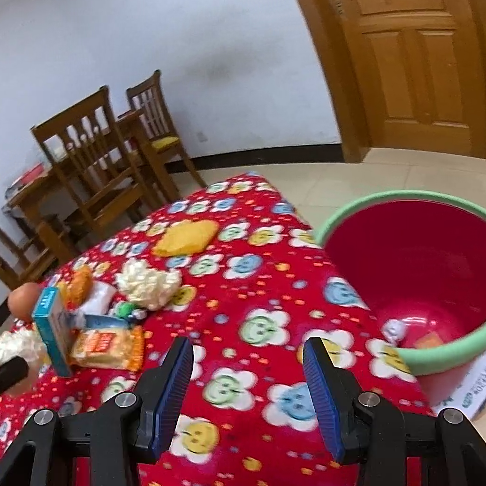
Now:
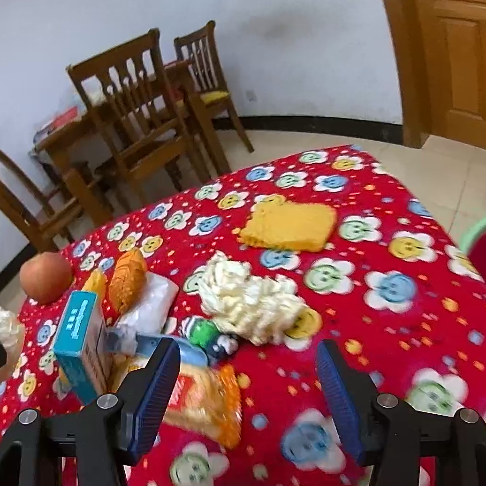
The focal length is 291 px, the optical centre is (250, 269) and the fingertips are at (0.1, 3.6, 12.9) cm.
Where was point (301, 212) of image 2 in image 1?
[193, 227]
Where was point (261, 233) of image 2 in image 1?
[167, 246]
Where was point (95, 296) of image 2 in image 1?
[58, 289]
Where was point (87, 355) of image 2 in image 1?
[52, 319]
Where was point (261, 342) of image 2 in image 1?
[155, 308]
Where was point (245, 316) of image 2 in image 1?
[143, 292]
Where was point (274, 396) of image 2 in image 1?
[163, 340]
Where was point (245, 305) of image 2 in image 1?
[143, 285]
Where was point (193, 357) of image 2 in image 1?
[118, 324]
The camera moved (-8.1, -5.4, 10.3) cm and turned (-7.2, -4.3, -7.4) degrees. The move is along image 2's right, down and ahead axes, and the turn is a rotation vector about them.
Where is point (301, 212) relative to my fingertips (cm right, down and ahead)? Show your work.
In image 1: (193, 227)
Lens distortion: small
Without the rotation = (193, 227) rotated by (7.2, 4.3, 7.4) degrees = (222, 184)
Shift in x = 222 - 301 = -79 px
Pixels from centre = 222 - 250 = -28 px
Depth = (focal length * move right - pixels from centre * move ahead) / shift = (291 * (-8.1) - (-28) * 10.3) / (-79) = (-2357.1 - (-288.4)) / (-79) = -2068.7 / (-79) = 26.2 cm
Right of the camera = (x - centre x) * depth / focal length = (301 - 250) * 26.2 / 291 = 4.6 cm
Down from the camera = (y - centre y) * depth / focal length = (212 - 269) * 26.2 / 291 = -5.1 cm
Offset = (right, down, depth) - fingertips = (4.6, -5.1, 26.2) - (0.1, 3.6, 12.9) = (4.5, -8.7, 13.3) cm
Between the fingers? no
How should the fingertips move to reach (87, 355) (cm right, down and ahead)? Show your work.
In image 1: (52, 319)
Lens distortion: too large to triangulate
Depth by eye ~ 13.8 cm
Right of the camera ~ -9.1 cm
Down from the camera ~ 4.8 cm
Offset = (right, down, depth) - fingertips = (-9.1, 4.8, 13.8) - (0.1, 3.6, 12.9) = (-9.2, 1.2, 0.9) cm
Between the fingers? no
